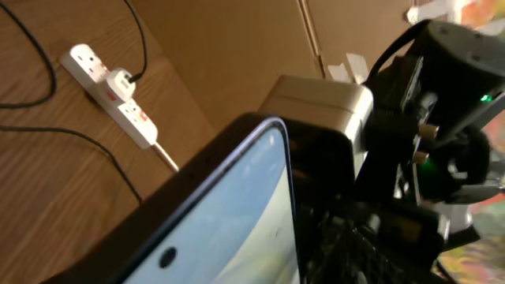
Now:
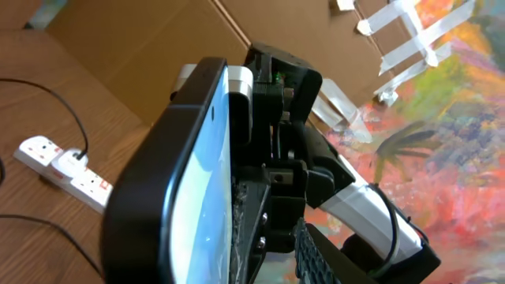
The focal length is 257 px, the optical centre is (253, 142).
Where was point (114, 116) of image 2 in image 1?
[140, 38]
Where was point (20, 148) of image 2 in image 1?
[71, 55]
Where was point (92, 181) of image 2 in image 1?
[134, 109]
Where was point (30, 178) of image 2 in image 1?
[77, 92]
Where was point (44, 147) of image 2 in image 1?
[91, 59]
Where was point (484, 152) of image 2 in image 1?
hidden
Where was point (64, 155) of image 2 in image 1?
[118, 75]
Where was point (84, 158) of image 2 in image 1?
[134, 83]
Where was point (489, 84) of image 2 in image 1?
hidden
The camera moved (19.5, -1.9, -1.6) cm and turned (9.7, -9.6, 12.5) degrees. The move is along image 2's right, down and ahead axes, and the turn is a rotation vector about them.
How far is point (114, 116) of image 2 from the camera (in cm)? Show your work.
In image 1: (140, 38)
Lens distortion: small
Corrected for the turn = (140, 38) rotated by (-9.7, 9.6, -12.5) degrees = (179, 109)
Parallax in x = 179 - 114 = 65 px
Pixels from centre = 179 - 253 = -74 px
Depth = (focal length * move right - pixels from centre * move ahead) / parallax = (257 * 19.5 - (-74) * (-1.6)) / 65 = (5011.5 - 118.4) / 65 = 4893.1 / 65 = 75.3 cm
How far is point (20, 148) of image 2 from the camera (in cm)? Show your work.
In image 1: (71, 55)
Lens distortion: small
Corrected for the turn = (71, 55) rotated by (-9.7, 9.6, -12.5) degrees = (125, 138)
Parallax in x = 125 - 20 = 105 px
Pixels from centre = 125 - 253 = -128 px
Depth = (focal length * move right - pixels from centre * move ahead) / parallax = (257 * 19.5 - (-128) * (-1.6)) / 105 = (5011.5 - 204.8) / 105 = 4806.7 / 105 = 45.8 cm
